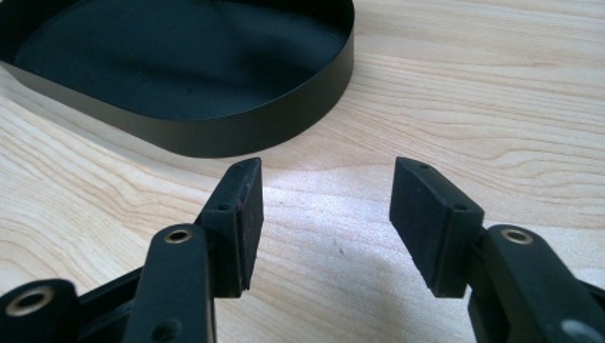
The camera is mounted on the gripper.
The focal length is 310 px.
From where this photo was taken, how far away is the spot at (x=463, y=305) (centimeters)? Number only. 11.3
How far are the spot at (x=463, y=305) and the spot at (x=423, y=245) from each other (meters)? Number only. 0.050
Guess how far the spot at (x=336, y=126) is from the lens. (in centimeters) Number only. 16.9
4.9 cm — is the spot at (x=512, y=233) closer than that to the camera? No
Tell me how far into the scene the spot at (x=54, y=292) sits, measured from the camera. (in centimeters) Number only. 5.4
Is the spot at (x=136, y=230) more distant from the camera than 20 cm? No
